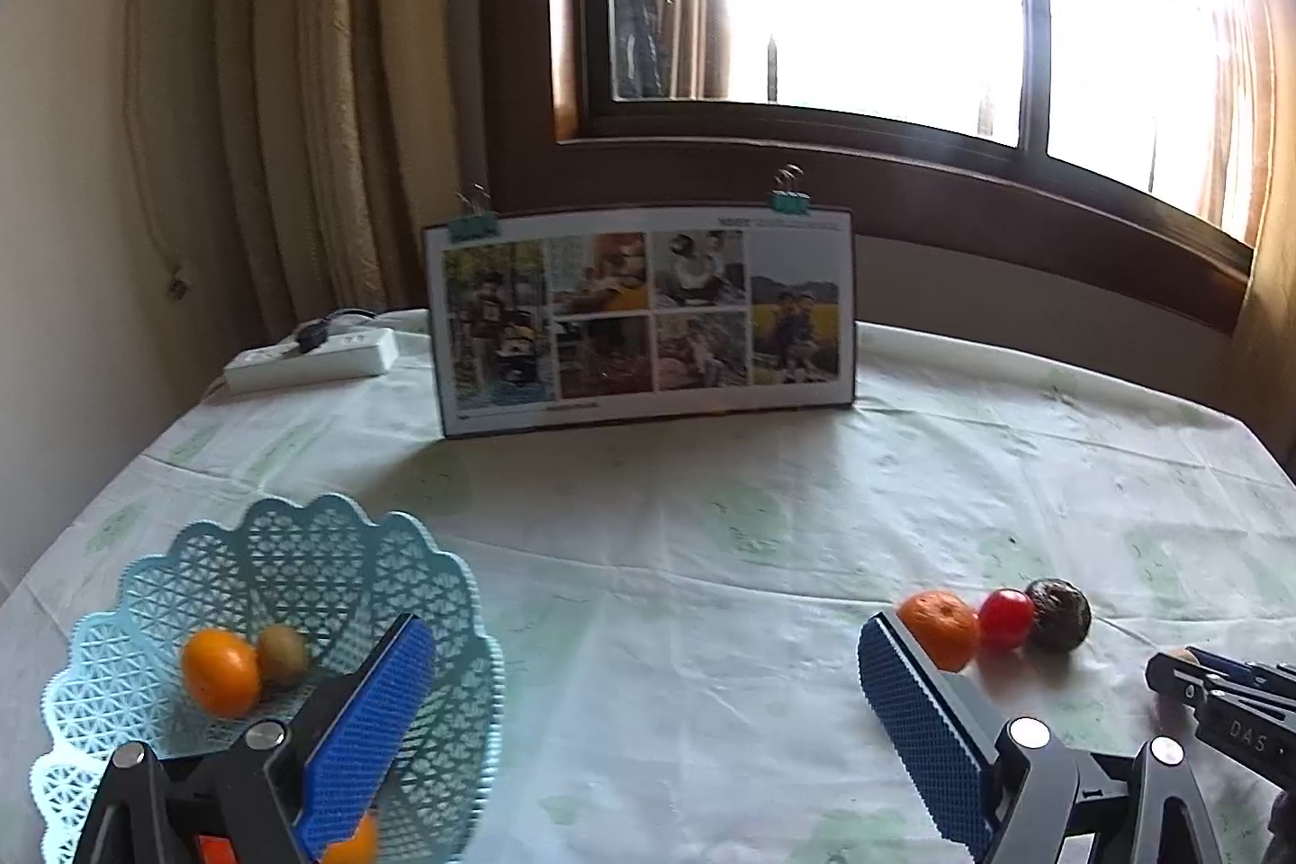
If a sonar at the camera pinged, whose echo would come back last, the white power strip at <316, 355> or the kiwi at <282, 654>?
the white power strip
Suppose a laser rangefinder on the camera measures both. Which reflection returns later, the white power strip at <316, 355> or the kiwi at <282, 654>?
the white power strip
